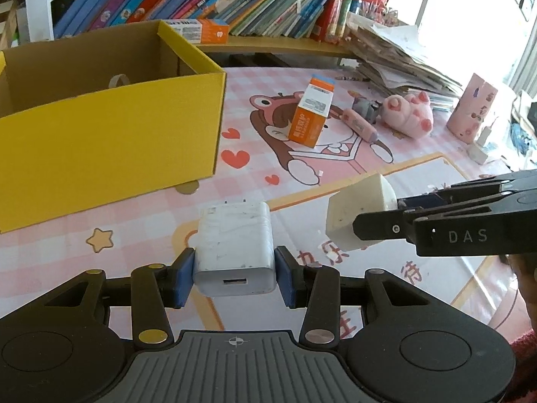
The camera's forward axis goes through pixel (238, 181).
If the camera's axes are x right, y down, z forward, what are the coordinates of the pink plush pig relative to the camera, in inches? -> (11.7, -4.7, 16.5)
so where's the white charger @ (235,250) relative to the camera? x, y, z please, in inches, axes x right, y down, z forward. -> (0.0, 1.3, 5.3)
